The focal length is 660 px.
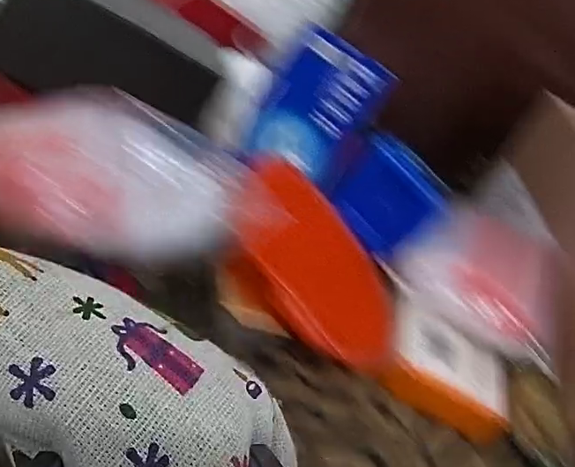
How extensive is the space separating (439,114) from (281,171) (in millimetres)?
217

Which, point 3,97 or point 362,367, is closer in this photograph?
point 3,97

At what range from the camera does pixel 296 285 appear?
29.5 centimetres

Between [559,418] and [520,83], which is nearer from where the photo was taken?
[559,418]

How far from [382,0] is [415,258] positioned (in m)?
0.18

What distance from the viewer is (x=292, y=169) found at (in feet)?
1.10

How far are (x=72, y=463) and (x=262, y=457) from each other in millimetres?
39

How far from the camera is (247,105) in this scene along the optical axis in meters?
0.35

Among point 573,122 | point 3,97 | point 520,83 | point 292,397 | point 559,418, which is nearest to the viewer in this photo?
point 3,97

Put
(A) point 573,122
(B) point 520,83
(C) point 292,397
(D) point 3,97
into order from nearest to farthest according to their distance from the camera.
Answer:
(D) point 3,97
(C) point 292,397
(A) point 573,122
(B) point 520,83

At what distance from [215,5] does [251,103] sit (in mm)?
94

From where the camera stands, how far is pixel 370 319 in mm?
334

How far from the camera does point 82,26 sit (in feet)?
0.79

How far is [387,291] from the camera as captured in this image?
1.193ft

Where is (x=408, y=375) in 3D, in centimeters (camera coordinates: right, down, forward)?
(6.2, 6.8, 31.8)

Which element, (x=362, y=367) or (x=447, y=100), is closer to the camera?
(x=362, y=367)

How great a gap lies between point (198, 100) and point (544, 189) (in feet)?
0.89

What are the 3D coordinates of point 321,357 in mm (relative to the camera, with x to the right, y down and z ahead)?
(17, 60, 320)

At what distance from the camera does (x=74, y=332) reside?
0.14 m

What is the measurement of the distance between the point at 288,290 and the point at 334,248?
0.06 meters

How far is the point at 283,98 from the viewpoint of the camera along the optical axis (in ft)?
1.19

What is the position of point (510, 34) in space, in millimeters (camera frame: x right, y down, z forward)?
(170, -148, 457)

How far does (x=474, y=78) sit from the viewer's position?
0.48 meters
